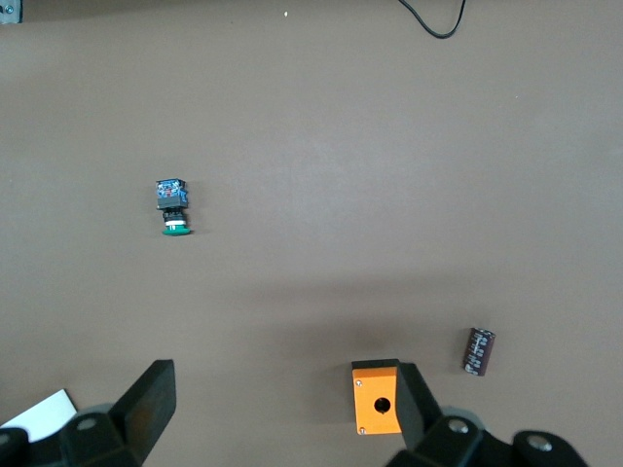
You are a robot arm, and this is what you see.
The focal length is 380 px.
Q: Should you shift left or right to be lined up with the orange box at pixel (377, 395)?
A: right
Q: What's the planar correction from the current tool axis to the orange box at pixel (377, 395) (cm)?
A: right 9.9 centimetres, then down 19.7 centimetres
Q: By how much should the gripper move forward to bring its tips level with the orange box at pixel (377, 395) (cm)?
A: around 32.3 centimetres
